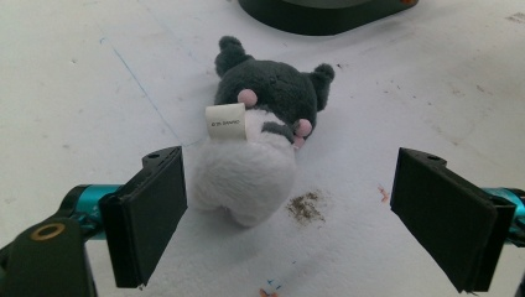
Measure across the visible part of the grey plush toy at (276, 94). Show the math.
Real size ≈ 7.1 cm
Opposite edges: (221, 79), (322, 108)
Size in pixels = sqrt((322 - 221)^2 + (108 - 79)^2) = 105 px
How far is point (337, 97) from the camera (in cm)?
23.2
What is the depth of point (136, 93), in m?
0.205
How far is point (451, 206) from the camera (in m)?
0.073
